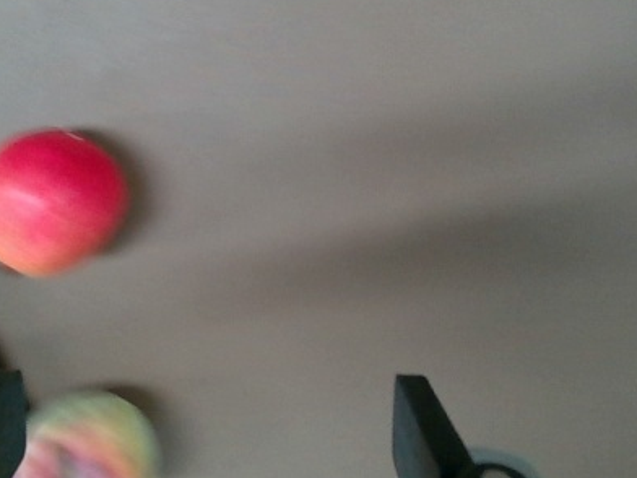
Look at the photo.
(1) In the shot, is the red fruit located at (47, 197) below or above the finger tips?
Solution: In the shot, the red fruit located at (47, 197) is above the finger tips.
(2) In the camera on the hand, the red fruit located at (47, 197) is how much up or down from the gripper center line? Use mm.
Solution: That's 22 mm up, gripper frame.
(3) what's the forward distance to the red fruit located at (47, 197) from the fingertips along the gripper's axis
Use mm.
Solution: Roughly 163 mm.
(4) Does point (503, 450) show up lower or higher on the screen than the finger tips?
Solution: In the frame, point (503, 450) appears lower than the finger tips.
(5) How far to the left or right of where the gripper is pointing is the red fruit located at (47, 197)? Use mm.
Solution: Something like 94 mm to the left.
